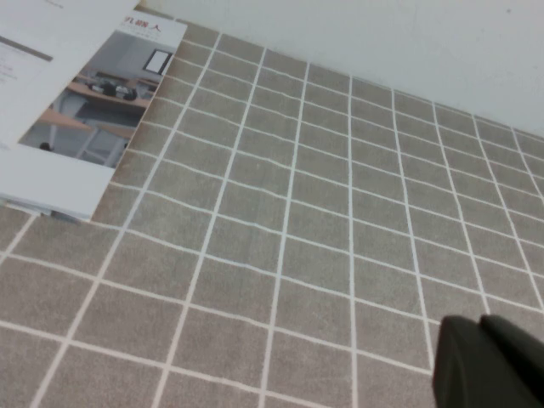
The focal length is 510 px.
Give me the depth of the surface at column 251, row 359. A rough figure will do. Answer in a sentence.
Its depth is about 0.27 m.
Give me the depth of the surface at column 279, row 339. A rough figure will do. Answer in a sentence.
Its depth is about 0.28 m.
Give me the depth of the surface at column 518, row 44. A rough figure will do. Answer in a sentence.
Its depth is about 0.53 m.
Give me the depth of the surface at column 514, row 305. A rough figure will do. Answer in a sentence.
Its depth is about 0.36 m.
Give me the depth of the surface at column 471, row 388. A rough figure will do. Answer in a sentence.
Its depth is about 0.09 m.
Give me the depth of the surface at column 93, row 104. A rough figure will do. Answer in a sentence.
Its depth is about 0.37 m.
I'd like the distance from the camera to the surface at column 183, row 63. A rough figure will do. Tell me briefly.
Around 0.48 m.
